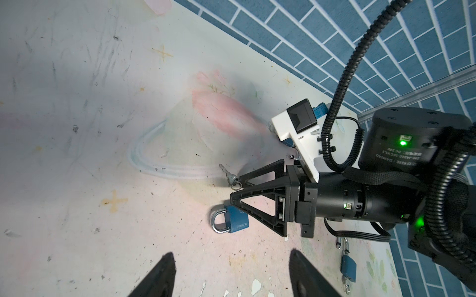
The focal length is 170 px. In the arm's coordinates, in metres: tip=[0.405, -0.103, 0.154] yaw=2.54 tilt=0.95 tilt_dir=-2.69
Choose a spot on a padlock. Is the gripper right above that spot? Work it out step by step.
Padlock: pixel (237, 222)
Where the gripper would land: (164, 239)
Offset right in the picture: about 0.097 m
Offset up in the picture: about 0.017 m
Picture right, in the arm's axes = (cos(yaw), sin(yaw)) = (cos(2.54), sin(2.54)) = (-0.824, 0.566)
Picture up, in the arm's axes = (-sin(yaw), cos(yaw)) = (-0.566, -0.824)
Move = offset right * picture right + offset up * picture up = 0.097 * (-0.824, 0.566) + 0.017 * (-0.566, -0.824) = (-0.090, 0.041) m
Target = tip + move = (0.405, -0.103) + (-0.090, 0.041) = (0.315, -0.062) m
Length of the move = sqrt((-0.090)^2 + 0.041^2) = 0.099 m
Lined up (within 0.02 m)? 0.099 >= 0.02, so no
